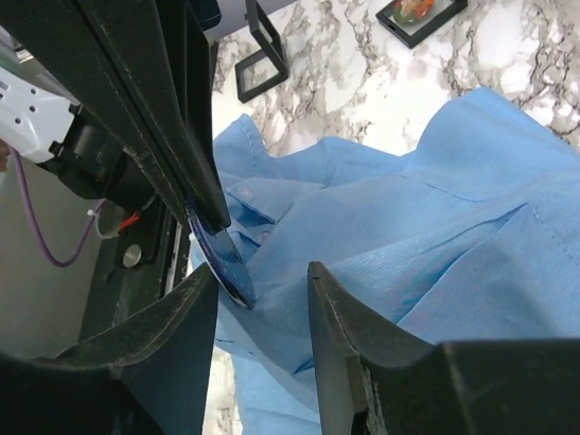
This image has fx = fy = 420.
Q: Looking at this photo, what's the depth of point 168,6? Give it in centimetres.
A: Point 168,6 sits about 13.7 cm away.
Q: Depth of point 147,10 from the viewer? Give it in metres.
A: Roughly 0.107 m.
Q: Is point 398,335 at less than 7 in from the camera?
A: Yes.
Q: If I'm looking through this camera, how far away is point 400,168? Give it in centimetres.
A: It's about 36.5 cm away.
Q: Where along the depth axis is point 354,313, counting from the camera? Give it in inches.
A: I'd estimate 3.8 in.
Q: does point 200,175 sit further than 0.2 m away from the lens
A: No.
